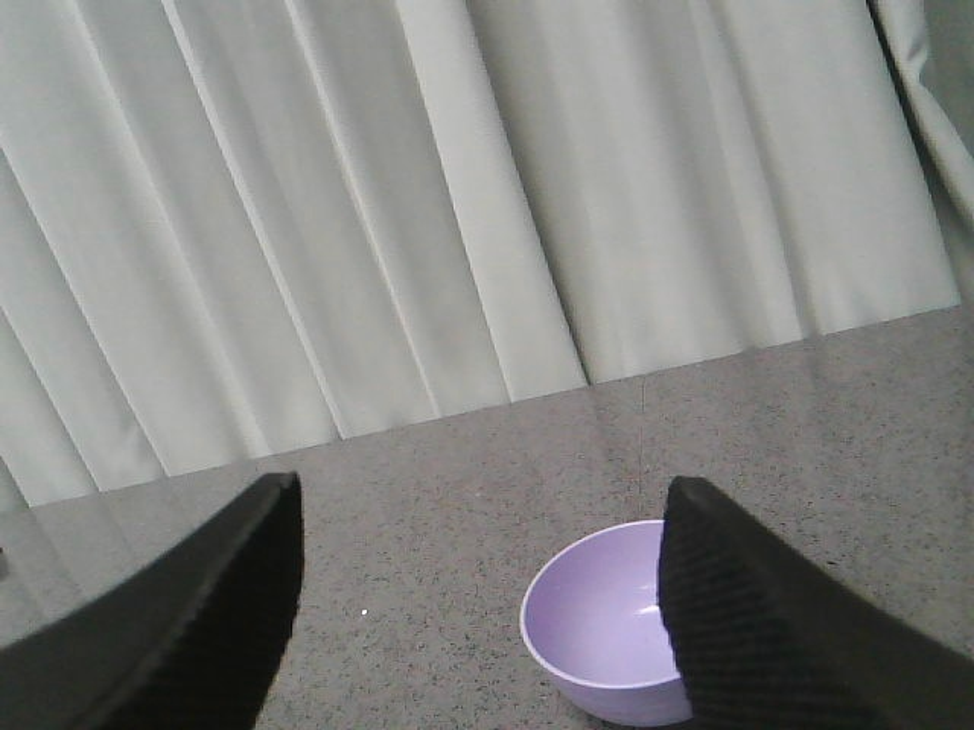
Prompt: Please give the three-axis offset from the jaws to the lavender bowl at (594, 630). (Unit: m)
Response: You'd move 0.069 m to the right, 0.258 m down and 0.262 m forward.

